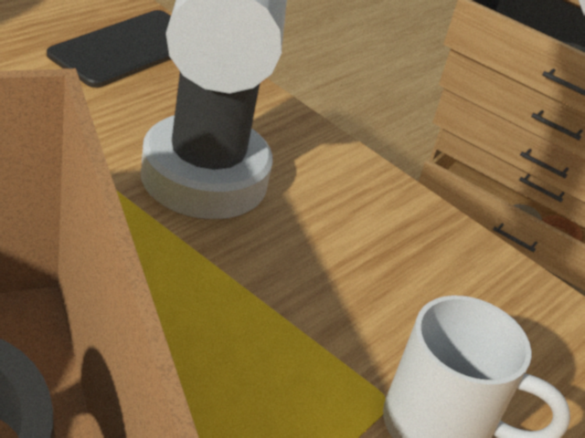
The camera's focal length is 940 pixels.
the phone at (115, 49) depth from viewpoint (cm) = 86.7
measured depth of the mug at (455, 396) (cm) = 53.9
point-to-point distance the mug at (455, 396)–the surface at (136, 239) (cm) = 26.9
